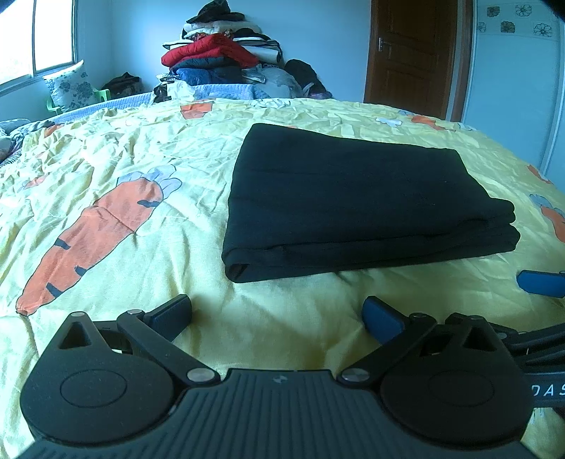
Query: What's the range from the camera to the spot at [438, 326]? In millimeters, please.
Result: 86 mm
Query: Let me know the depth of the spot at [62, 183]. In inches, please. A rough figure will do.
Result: 11 in
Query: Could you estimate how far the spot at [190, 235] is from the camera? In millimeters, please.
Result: 195 mm
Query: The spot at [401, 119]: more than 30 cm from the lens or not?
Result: yes
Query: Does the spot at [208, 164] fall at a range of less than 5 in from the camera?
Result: no
